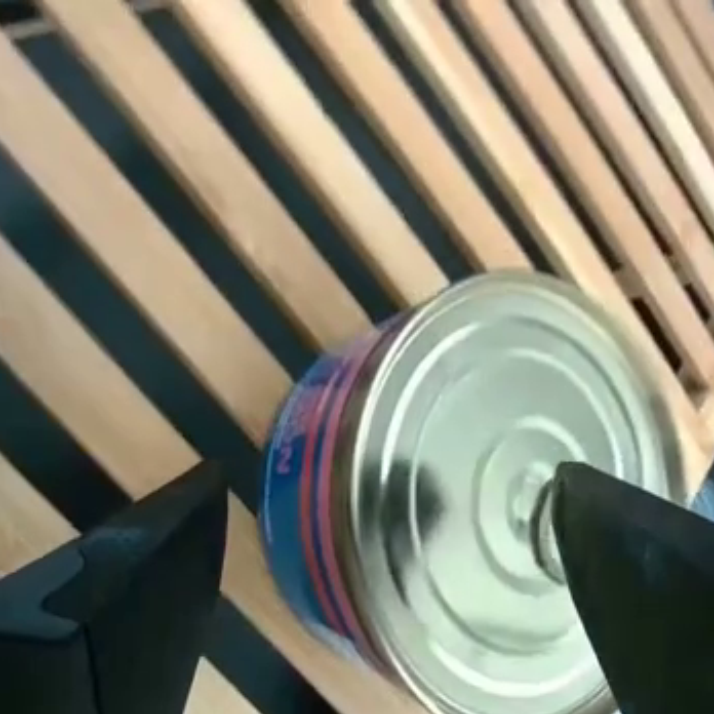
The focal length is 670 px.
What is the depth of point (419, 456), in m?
0.110
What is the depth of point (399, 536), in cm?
10.8
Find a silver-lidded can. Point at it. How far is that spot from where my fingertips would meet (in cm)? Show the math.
Where the fingertips would meet: pixel (373, 491), depth: about 11.0 cm
Silver-lidded can: pixel (491, 388), depth: about 12.1 cm
Forward = object depth - fingertip depth = 12.1 - 11.0 = 1.1 cm
Right of the fingertips: about 2.3 cm
Down from the fingertips: about -1.7 cm
Distance = sqrt(forward^2 + right^2 + down^2) = sqrt(1.1^2 + 2.3^2 + (-1.7)^2) = 3.1 cm
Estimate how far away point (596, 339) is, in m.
0.137
